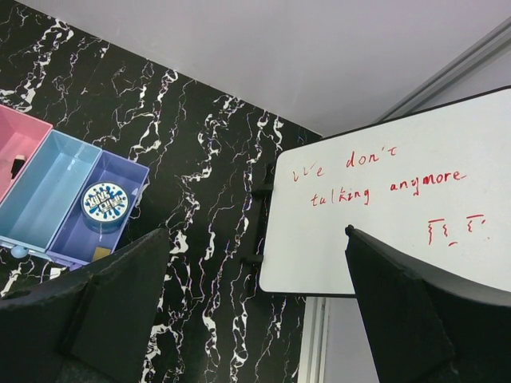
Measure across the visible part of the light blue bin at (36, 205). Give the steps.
Physical span ~ 17.1 cm
Edge pixels: (12, 246), (73, 138)
Span in pixels = sqrt((73 - 12)**2 + (246 - 138)**2) = 124 px
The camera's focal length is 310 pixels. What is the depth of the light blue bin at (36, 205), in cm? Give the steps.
Depth = focal length * physical span / span in pixels = 310 * 17.1 / 124 = 42.8 cm
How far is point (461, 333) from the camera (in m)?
0.07
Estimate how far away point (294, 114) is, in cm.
72.5
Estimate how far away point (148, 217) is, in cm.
53.5
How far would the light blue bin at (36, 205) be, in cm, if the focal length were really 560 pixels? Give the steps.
Depth = focal length * physical span / span in pixels = 560 * 17.1 / 124 = 77.2 cm
